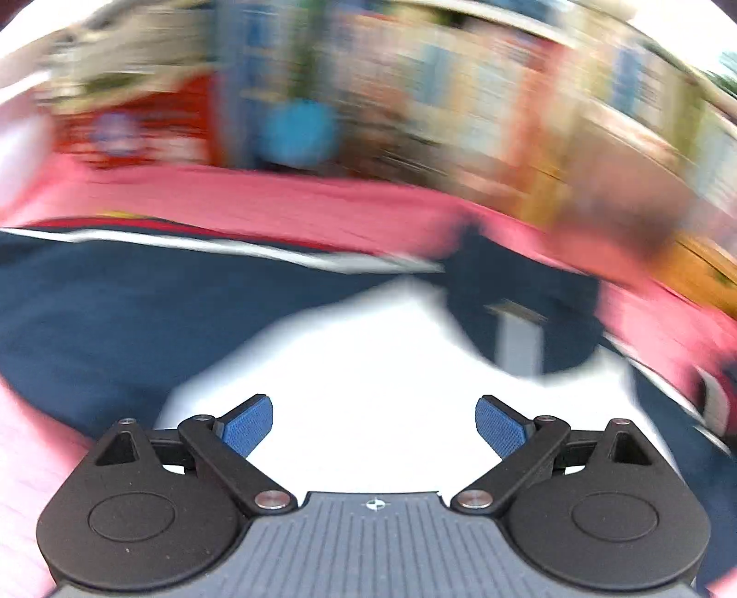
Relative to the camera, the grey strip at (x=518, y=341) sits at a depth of 269 millimetres.
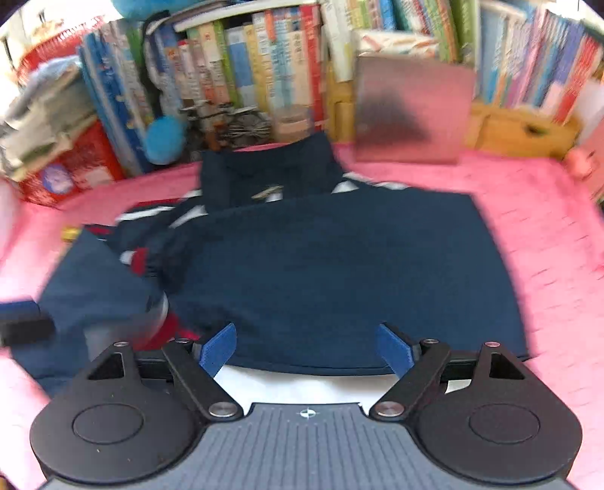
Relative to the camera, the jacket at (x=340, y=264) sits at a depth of 257 millimetres.
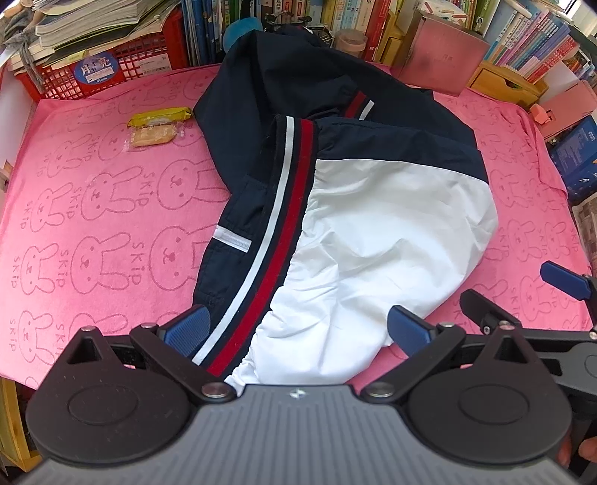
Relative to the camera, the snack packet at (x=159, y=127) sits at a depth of 350 millimetres.
